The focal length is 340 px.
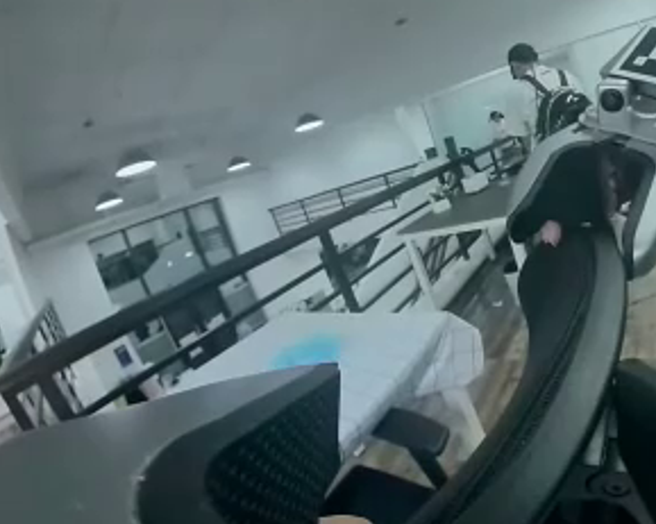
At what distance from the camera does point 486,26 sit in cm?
437.6

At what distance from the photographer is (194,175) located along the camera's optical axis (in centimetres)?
596.1

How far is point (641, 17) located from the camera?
2.64 meters

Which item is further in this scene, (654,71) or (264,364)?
(264,364)

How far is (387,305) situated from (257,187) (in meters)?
4.20

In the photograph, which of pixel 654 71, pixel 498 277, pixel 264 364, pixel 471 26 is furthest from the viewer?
pixel 471 26

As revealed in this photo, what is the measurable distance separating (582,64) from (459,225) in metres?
4.25

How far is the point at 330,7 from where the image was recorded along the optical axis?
12.972ft

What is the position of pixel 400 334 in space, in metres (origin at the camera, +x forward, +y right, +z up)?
(0.986, 0.197, -0.211)

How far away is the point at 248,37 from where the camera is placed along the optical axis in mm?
4088

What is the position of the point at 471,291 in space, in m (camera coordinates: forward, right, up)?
(2.767, 1.175, -0.285)

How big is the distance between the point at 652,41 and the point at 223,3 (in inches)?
171.79

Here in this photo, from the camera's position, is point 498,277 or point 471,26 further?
point 471,26

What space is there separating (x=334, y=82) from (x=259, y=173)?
6.740 feet

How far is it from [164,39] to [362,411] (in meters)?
4.57

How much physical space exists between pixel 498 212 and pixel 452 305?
96.0 centimetres

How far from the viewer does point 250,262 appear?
79.05 inches

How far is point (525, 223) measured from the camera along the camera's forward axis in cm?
19.1

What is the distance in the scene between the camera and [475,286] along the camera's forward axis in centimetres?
281.0

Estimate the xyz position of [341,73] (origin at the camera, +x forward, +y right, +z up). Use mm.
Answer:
(5427, 63, 3165)

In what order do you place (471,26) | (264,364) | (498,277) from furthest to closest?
(471,26) → (498,277) → (264,364)

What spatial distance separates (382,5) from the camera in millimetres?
4085
